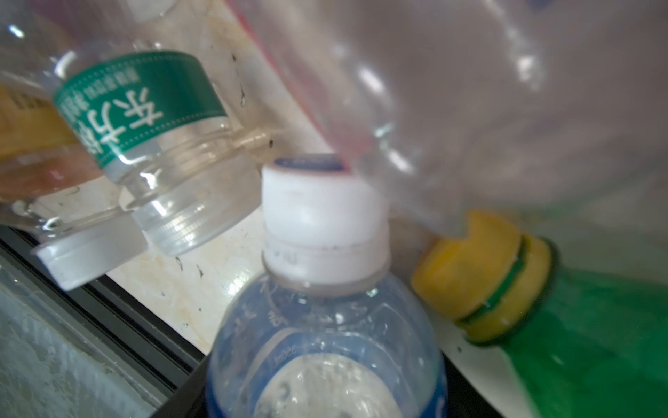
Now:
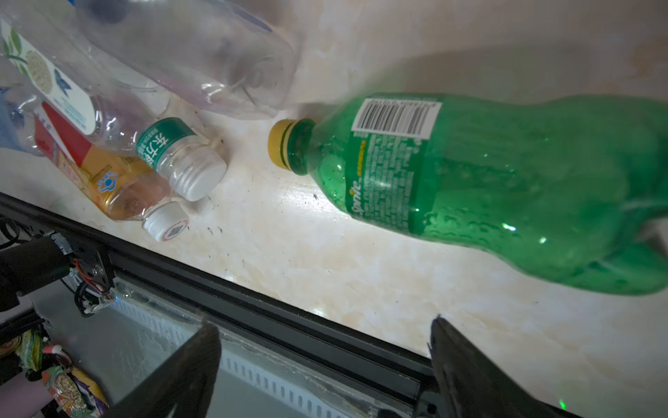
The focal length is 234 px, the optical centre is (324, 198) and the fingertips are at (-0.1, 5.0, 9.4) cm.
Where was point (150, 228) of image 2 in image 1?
[56, 261]
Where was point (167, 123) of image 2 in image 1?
[169, 68]
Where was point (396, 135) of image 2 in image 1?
out of view
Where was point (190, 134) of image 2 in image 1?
[215, 114]
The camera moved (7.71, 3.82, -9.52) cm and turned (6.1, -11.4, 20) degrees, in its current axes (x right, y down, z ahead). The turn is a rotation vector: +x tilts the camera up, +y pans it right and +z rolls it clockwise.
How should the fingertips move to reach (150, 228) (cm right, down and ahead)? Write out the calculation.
Same point in image 1: (56, 261)
Lens distortion: small
Corrected for the turn = (56, 261) rotated by (-6.1, 11.4, -20) degrees = (169, 346)
Parallax in y = 346 - 228 = 118 px
Pixels from centre = 346 - 198 = 148 px
Depth = (focal length × move down - pixels from centre × move ahead) / parallax = (234 × 3.82 - 148 × (-9.52)) / 118 = (893.88 - (-1408.96)) / 118 = 2302.84 / 118 = 19.5 cm
Right of the camera = (x - centre x) × depth / focal length = (150 - 324) × 19.5 / 234 = -14.5 cm
Down from the camera = (y - centre y) × depth / focal length = (228 - 198) × 19.5 / 234 = 2.5 cm
From the fingertips = (right, down, depth) - fingertips = (-14.5, 2.5, 19.5) - (-0.1, 5.0, 9.4) = (-14.4, -2.5, 10.1) cm
If I closed now, would that point be between the fingertips? no
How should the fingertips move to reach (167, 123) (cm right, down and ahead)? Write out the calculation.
Same point in image 1: (169, 68)
Lens distortion: small
Corrected for the turn = (169, 68) rotated by (-6.1, 11.4, -20) degrees = (208, 154)
Parallax in x = 208 - 167 = 41 px
Pixels from centre = 208 - 324 = -116 px
Depth = (focal length × move right - pixels from centre × move ahead) / parallax = (234 × 7.71 - (-116) × (-9.52)) / 41 = (1804.14 - 1104.32) / 41 = 699.82 / 41 = 17.1 cm
Right of the camera ≈ -11.5 cm
Down from the camera ≈ -5.1 cm
From the fingertips = (right, down, depth) - fingertips = (-11.5, -5.1, 17.1) - (-0.1, 5.0, 9.4) = (-11.4, -10.1, 7.7) cm
If I closed now, would that point be between the fingertips? no
